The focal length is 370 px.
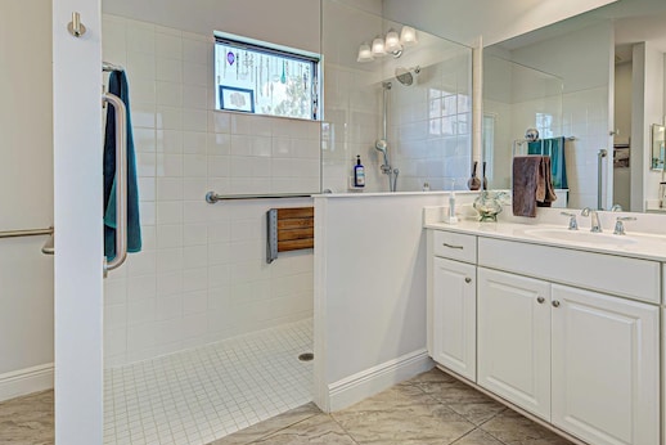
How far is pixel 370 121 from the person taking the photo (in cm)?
223

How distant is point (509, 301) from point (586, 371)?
0.38 metres

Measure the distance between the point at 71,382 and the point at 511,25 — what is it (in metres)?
2.77

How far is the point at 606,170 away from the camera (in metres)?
1.75

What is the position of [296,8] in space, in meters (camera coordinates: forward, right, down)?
(2.80, -0.28, -1.66)

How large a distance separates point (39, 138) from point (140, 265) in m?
0.87

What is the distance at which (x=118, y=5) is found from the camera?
221 cm

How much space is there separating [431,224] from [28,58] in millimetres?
2255

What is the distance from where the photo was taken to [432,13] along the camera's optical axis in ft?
8.86

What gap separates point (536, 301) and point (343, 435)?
1017 millimetres

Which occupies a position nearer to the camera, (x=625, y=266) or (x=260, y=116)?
(x=625, y=266)

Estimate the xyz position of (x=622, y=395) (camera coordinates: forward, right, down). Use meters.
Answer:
(1.25, 1.01, 0.60)

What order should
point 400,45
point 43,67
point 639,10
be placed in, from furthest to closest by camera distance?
point 400,45
point 43,67
point 639,10

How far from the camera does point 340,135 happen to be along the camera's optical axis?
2.15m

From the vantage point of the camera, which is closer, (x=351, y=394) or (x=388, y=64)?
(x=351, y=394)

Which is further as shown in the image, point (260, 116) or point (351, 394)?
point (260, 116)

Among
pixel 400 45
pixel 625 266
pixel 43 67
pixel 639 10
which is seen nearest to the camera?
pixel 625 266

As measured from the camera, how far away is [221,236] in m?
2.66

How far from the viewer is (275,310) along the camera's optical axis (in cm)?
291

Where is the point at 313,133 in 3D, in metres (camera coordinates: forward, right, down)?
(2.94, -0.15, -0.72)

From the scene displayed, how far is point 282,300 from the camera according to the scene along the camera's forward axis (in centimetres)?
294

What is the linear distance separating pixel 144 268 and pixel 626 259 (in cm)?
250

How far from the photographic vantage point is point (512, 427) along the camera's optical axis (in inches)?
64.9
